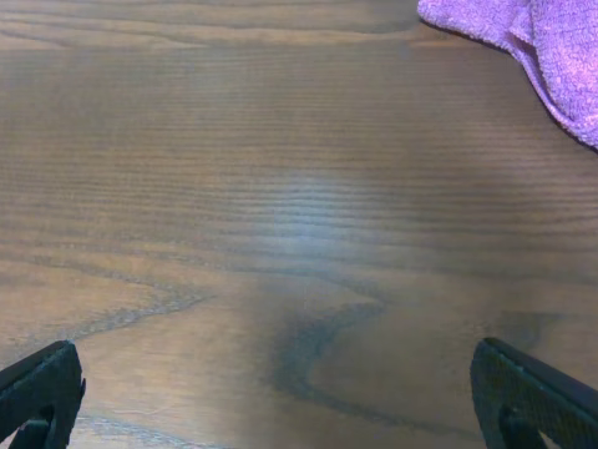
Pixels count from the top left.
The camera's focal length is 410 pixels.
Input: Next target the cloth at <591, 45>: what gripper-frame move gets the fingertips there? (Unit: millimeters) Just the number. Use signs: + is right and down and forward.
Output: [161, -69, 150]
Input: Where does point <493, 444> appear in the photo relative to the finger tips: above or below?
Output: below
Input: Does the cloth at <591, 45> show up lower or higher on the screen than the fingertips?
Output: higher
